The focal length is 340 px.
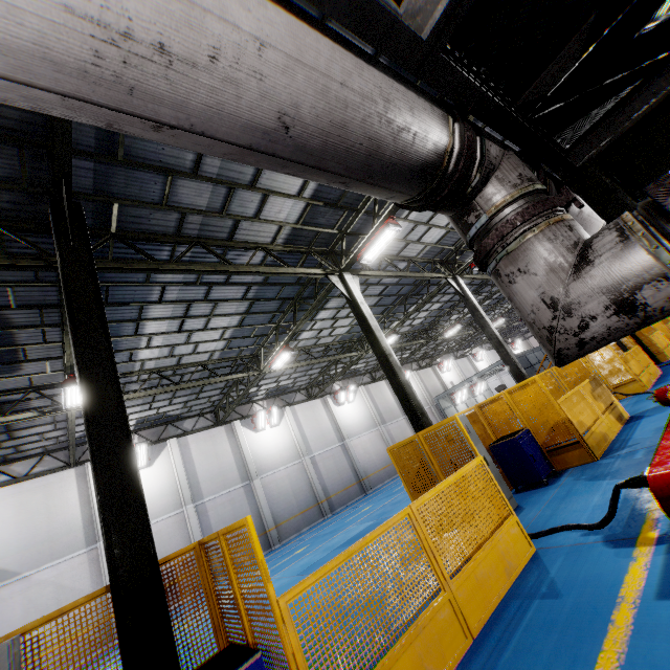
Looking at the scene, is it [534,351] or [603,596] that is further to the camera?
[534,351]

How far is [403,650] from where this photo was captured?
338 cm

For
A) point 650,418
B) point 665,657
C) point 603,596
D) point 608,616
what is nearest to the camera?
point 665,657

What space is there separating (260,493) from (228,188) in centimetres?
1852

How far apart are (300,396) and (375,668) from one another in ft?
77.8

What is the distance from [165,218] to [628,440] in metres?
12.5

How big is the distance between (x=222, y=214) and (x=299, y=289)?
5349 millimetres

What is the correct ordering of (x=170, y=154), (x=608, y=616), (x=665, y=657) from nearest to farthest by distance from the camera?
(x=665, y=657) → (x=608, y=616) → (x=170, y=154)

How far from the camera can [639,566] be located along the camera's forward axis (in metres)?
3.69

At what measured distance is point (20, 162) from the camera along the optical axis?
5.87 metres

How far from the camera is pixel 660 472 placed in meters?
4.12

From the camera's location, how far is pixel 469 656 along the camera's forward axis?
3592mm

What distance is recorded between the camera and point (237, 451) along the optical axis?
2167 centimetres

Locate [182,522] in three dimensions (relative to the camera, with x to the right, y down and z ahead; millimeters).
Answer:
(-8241, 10167, 18125)

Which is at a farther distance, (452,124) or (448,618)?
(448,618)

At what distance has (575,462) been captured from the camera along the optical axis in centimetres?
809

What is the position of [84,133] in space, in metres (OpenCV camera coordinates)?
(-4.46, -3.59, 5.96)

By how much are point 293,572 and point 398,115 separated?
13.7 meters

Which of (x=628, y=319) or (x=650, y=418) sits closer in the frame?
(x=628, y=319)

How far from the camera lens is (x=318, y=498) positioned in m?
22.6

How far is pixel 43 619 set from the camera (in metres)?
3.56

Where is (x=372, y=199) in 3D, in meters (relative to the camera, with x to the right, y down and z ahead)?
(1.17, -4.25, 10.51)

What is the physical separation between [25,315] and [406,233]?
12526 mm
